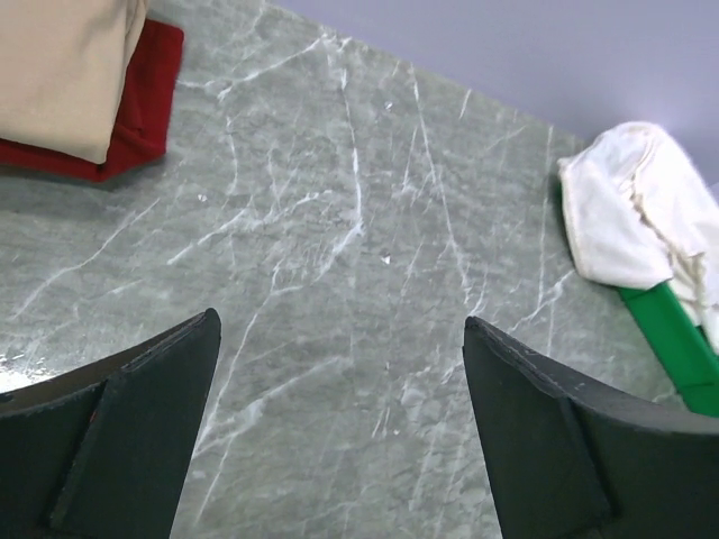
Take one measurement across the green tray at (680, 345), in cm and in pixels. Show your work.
Physical size ≈ 6.3 cm
Opposite edges: (658, 358), (701, 332)
Apparent size = √((701 - 658)² + (358 - 332)²) = 50 px
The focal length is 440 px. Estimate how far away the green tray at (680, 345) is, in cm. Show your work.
Depth = focal length × physical size / apparent size = 440 × 6.3 / 50 = 55.4 cm
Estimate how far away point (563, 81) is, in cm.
58.1
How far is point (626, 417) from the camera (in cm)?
6.7
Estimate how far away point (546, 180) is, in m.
0.594
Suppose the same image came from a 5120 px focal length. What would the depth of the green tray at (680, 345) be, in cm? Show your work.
Depth = focal length × physical size / apparent size = 5120 × 6.3 / 50 = 645.1 cm
